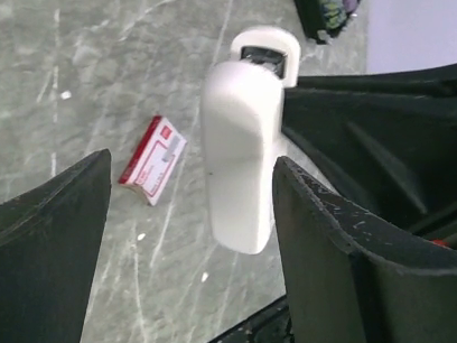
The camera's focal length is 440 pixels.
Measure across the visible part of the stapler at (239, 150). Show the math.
True span ≈ 10.3 cm
Endpoints: (224, 245), (259, 26)
Span in the image = √((259 - 224)² + (245 - 26)²) = 222 px
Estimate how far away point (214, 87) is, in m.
0.155
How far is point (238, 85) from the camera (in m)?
0.152
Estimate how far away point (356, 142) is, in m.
0.180
